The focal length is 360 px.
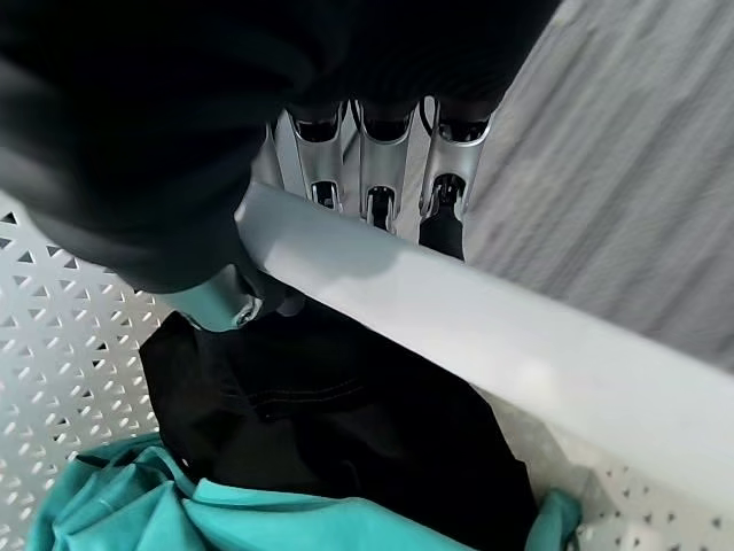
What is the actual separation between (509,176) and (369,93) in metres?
0.693

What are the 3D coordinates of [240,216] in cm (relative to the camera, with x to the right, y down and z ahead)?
(-2.8, -2.0, 9.3)

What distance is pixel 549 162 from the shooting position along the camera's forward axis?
25.35 inches

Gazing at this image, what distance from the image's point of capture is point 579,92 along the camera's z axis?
0.632m

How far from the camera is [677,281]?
1.823 feet

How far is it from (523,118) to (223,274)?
2.481ft

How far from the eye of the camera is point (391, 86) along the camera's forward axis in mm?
67

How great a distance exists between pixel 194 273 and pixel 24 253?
14.0cm

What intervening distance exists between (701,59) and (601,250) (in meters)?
0.342

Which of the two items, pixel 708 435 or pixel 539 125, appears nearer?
pixel 708 435

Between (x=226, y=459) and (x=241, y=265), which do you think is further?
(x=226, y=459)

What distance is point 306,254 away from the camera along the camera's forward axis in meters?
0.089

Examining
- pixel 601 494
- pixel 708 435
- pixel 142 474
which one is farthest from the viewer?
pixel 142 474

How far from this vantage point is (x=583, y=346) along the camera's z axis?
7.1cm

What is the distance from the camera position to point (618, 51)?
61.1cm

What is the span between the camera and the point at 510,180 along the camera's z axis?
0.670m

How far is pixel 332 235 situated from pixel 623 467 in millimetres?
142

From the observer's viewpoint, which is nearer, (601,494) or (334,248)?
(334,248)

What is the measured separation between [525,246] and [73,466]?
2.210 ft

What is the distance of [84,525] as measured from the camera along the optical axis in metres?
0.166

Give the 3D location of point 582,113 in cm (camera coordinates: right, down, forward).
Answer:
(40.2, -31.1, 62.8)

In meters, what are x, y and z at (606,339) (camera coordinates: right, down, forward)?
(0.050, 0.009, 0.071)

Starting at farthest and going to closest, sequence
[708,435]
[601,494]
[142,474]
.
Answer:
[142,474]
[601,494]
[708,435]
